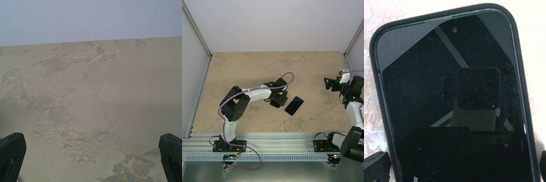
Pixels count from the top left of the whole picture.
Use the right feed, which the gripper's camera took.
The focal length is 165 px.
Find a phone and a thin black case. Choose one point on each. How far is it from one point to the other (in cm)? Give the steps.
Phone: at (454, 118), depth: about 8.9 cm
Thin black case: at (518, 63), depth: about 8.5 cm
Difference across the image: about 4.4 cm
Depth difference = 8.9 - 8.5 = 0.4 cm
Distance = sqrt(difference across the image^2 + depth difference^2) = sqrt(4.4^2 + 0.4^2) = 4.4 cm
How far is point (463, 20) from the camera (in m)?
0.08
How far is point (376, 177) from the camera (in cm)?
8.1
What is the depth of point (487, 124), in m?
0.09
